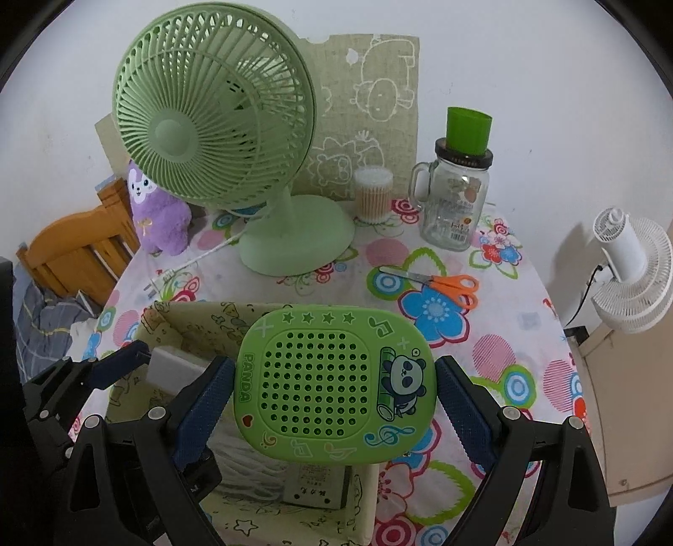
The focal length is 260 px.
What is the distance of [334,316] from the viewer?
0.397 feet

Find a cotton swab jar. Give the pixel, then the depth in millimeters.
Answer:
(372, 195), 348 millimeters

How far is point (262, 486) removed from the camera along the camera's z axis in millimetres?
161

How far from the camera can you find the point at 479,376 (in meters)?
0.22

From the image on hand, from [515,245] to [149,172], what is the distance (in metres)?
0.50

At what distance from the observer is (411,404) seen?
0.10 metres

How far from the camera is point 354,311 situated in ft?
0.40

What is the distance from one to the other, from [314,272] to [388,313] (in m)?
0.22

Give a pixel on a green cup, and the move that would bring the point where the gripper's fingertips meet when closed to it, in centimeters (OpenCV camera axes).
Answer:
(469, 132), offset (14.3, -20.3, 8.4)

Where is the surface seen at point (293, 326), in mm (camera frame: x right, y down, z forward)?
(-19, 18, 120)

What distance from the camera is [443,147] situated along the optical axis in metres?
0.25

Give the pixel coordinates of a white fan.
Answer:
(631,269)

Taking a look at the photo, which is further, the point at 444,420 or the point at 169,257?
the point at 169,257

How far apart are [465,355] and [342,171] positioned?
13.24 inches

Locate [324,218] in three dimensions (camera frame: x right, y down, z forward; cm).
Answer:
(-1.5, -10.1, 36.8)

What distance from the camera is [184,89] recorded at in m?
0.12

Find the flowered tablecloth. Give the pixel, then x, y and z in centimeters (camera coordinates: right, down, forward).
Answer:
[505,336], at (19.2, 5.5, 24.2)

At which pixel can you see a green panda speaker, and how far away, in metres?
(332, 382), 0.107 metres

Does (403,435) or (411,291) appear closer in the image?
(403,435)

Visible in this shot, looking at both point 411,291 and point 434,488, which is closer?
point 434,488

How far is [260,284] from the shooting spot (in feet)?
1.07

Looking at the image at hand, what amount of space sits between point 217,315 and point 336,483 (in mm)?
158

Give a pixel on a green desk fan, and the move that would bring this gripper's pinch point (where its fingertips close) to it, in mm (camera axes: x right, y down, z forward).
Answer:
(219,126), offset (-84, -152, 16)
